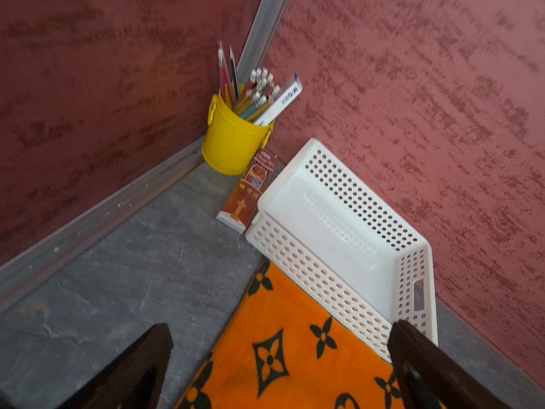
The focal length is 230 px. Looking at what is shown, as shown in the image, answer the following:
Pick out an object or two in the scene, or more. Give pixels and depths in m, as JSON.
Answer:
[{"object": "small red box", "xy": [247, 191], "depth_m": 0.410}, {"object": "pillowcase", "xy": [295, 354], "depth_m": 0.318}]

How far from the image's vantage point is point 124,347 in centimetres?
24.4

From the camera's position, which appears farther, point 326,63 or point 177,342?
point 326,63

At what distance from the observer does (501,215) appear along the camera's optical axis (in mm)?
410

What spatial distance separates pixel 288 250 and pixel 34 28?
31.2cm

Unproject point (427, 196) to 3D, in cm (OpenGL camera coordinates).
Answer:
(31.4, 1.6, -45.2)

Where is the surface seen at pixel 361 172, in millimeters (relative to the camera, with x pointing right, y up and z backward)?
(192, 65, -484)

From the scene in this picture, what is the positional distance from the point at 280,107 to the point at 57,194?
0.30 meters

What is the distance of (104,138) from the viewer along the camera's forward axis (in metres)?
0.28

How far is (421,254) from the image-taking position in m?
0.48

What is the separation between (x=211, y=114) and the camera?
36.9cm

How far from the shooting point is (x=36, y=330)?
8.74 inches

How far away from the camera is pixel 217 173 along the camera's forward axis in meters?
0.42

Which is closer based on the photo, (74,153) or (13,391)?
(13,391)

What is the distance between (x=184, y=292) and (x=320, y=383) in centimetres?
21.8

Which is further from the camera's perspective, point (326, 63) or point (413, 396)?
point (326, 63)

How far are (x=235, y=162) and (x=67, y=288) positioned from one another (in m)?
0.27

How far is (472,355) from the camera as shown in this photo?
0.49 m
